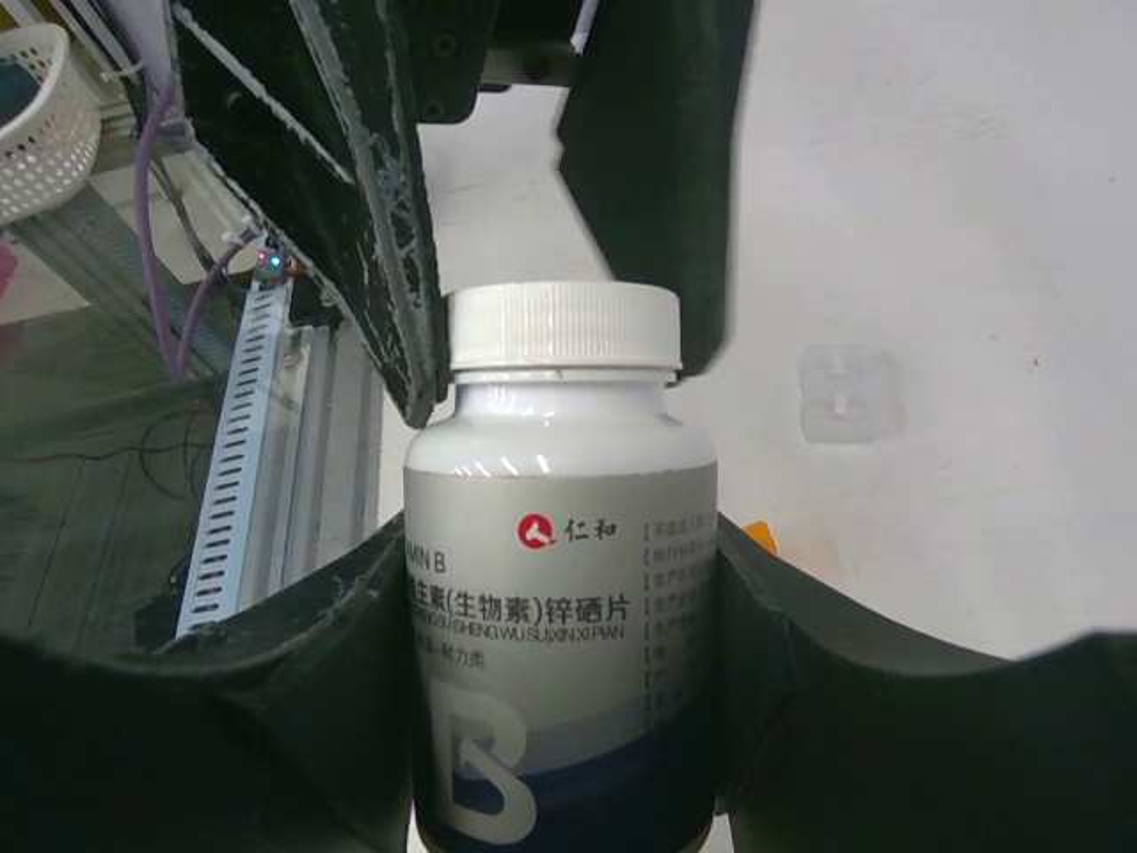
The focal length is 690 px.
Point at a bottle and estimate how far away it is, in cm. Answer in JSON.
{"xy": [562, 514], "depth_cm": 8.9}
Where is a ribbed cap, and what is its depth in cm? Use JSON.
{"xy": [530, 324], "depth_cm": 9.4}
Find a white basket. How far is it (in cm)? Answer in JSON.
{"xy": [48, 146], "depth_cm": 65.8}
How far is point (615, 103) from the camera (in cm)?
13.2
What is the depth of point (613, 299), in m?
0.096
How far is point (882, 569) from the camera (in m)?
0.361
